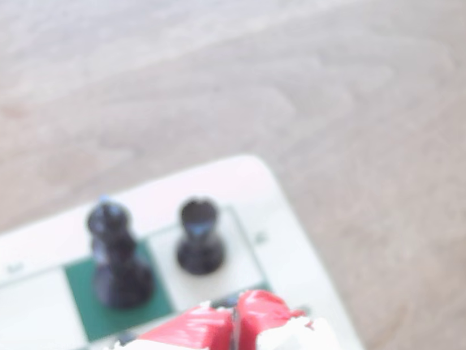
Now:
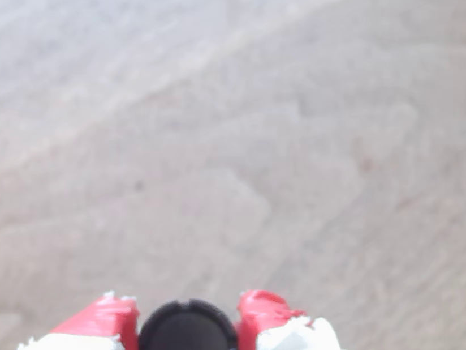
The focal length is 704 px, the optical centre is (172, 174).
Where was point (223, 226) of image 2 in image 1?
[267, 117]
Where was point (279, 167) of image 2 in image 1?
[304, 90]
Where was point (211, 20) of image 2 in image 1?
[270, 2]
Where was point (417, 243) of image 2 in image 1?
[385, 143]
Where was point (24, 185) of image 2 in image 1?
[141, 80]
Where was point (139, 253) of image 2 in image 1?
[213, 125]
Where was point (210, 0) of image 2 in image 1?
out of view
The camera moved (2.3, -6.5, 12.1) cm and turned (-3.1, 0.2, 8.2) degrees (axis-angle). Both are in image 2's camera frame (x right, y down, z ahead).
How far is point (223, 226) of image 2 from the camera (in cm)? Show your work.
In image 1: (267, 117)
Lens distortion: small
Corrected for the turn = (267, 117) rotated by (3.1, -0.2, -8.2) degrees = (253, 66)
Shift in y = 66 − 226 = -160 px
Pixels from centre = 66 − 174 = -108 px
Depth = (focal length × move down − pixels from centre × move ahead) ÷ shift = (704 × (-6.5) − (-108) × 12.1) ÷ (-160) = (-4576 − (-1306.8)) ÷ (-160) = -3269.2 ÷ (-160) = 20.4 cm
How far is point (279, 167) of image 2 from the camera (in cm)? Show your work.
In image 1: (304, 90)
Lens distortion: small
Corrected for the turn = (304, 90) rotated by (3.1, -0.2, -8.2) degrees = (286, 33)
Shift in y = 33 − 167 = -134 px
Pixels from centre = 33 − 174 = -141 px
Depth = (focal length × move down − pixels from centre × move ahead) ÷ shift = (704 × (-6.5) − (-141) × 12.1) ÷ (-134) = (-4576 − (-1706.1)) ÷ (-134) = -2869.9 ÷ (-134) = 21.4 cm
